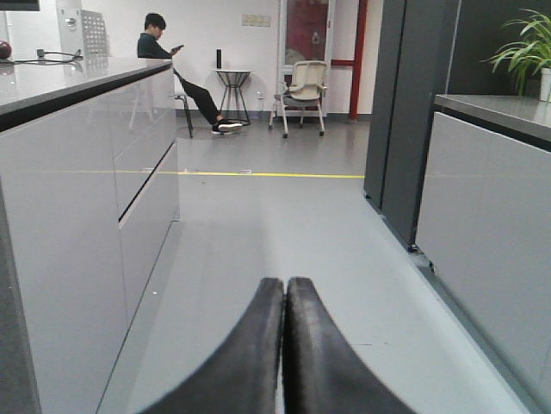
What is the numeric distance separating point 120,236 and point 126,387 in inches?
18.27

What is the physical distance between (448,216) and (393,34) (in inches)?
49.03

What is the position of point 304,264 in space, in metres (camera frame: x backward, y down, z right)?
(-2.122, 0.372, 0.200)

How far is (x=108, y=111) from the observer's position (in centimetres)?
118.3

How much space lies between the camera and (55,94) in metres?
0.849

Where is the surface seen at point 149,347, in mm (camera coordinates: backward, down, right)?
(-1500, 550, -401)

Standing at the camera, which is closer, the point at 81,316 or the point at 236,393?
the point at 236,393

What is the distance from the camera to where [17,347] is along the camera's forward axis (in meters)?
0.733

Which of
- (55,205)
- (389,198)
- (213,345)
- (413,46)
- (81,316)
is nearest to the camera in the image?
(55,205)

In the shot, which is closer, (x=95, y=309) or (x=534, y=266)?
(x=95, y=309)

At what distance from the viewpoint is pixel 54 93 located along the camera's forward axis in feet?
2.774

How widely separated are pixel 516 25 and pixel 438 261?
112.8 centimetres

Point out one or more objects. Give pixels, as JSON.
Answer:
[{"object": "seated person", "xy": [164, 53]}]

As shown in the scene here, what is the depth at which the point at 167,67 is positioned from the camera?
83.57 inches

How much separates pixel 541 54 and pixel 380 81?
1.043 metres

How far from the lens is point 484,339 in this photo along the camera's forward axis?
1.598m

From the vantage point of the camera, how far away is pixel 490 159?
1521mm

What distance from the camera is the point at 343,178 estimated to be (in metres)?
3.502
